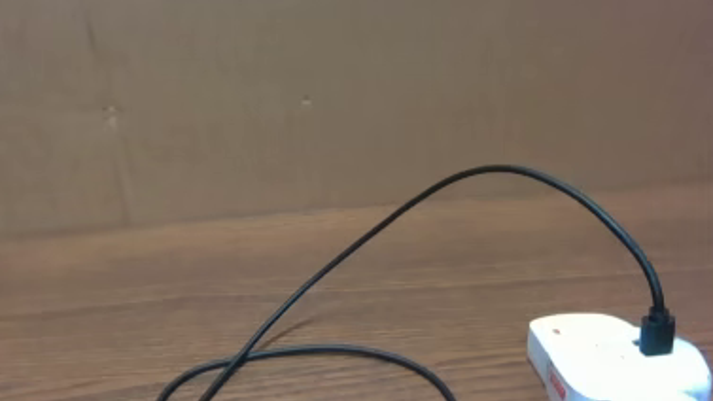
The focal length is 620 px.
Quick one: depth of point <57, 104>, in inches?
roughly 22.5in
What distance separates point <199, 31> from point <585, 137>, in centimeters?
roughly 38.6cm
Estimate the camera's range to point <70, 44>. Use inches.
roughly 21.7in
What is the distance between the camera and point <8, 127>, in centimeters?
roughly 57.2cm
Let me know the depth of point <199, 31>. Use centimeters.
roughly 56.1cm
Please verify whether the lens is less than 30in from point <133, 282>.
yes
